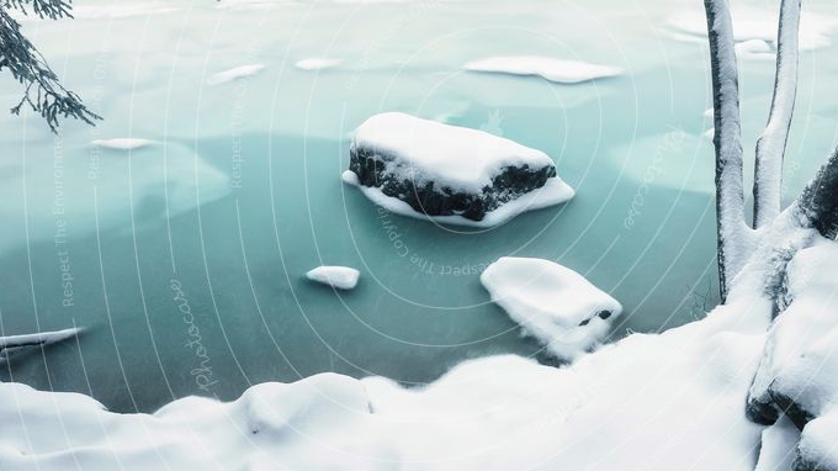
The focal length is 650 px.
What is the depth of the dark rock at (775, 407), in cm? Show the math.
Edges: (745, 409), (814, 416)
Actual size ~ 28.1 cm
Size in pixels = sqrt((814 - 745)**2 + (416 - 409)**2) = 69 px
Distance from the camera = focal length * actual size / size in pixels = 650 * 28.1 / 69 = 264.7 cm
